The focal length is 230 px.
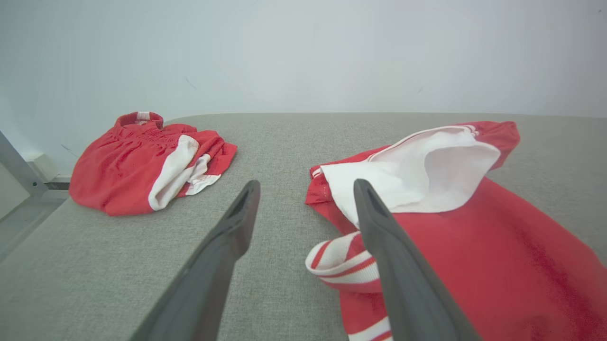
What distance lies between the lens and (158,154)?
0.263 metres

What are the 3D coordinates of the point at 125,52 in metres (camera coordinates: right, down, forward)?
(-0.443, -0.316, 0.535)

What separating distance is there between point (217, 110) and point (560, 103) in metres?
0.941

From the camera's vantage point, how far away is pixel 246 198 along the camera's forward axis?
0.100 m

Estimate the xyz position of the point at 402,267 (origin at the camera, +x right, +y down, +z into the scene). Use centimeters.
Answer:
(2.8, 2.5, 6.7)

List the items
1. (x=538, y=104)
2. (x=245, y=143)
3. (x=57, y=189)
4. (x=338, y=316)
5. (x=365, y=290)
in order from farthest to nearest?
(x=57, y=189) → (x=538, y=104) → (x=245, y=143) → (x=338, y=316) → (x=365, y=290)

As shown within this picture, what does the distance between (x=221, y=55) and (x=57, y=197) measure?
0.686 m

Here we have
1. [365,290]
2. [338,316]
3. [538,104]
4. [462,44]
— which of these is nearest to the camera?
[365,290]

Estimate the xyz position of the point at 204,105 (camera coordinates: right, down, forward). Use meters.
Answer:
(-0.275, -0.204, 0.610)

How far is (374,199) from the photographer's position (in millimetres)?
93

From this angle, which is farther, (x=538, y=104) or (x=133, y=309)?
(x=538, y=104)

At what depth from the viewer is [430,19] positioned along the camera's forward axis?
1.637ft

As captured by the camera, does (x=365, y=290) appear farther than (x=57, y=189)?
No

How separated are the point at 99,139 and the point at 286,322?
1.193ft

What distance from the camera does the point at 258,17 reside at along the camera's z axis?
500 mm

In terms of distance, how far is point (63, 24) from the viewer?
1.629ft

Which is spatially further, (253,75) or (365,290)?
(253,75)

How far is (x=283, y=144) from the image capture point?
33.5cm

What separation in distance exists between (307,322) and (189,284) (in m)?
0.128

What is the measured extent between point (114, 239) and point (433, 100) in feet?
2.326

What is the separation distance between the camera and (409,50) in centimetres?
53.7

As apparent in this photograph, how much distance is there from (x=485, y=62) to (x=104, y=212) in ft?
2.627

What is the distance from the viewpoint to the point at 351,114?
17.19 inches
